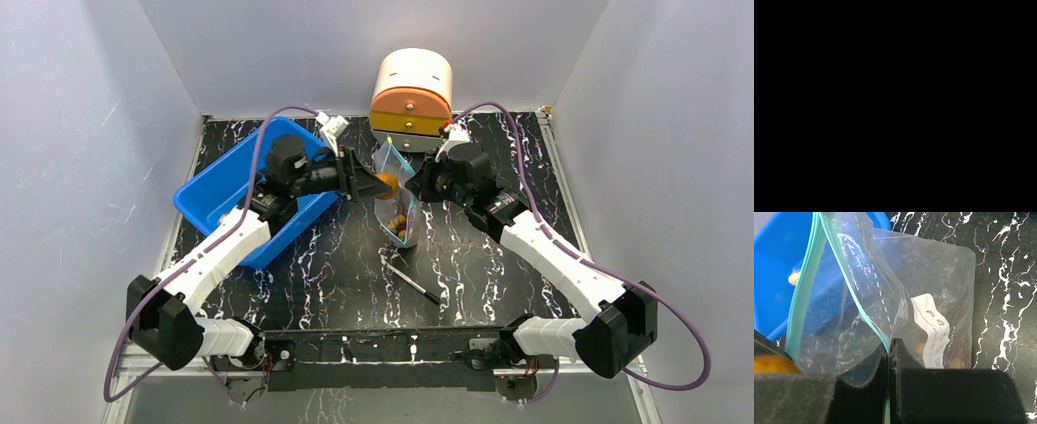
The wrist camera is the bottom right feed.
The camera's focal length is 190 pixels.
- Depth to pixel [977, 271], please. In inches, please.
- Estimated at 13.8 inches.
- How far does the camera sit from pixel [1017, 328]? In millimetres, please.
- 306 millimetres.
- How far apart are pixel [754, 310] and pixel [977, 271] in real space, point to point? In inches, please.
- Just about 19.9 inches.
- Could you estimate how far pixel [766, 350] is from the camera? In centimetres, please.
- Roughly 12.8 centimetres from the viewpoint.
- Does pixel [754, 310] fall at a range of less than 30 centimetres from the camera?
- No.
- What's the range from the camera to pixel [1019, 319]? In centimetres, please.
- It's roughly 30.6 centimetres from the lens.
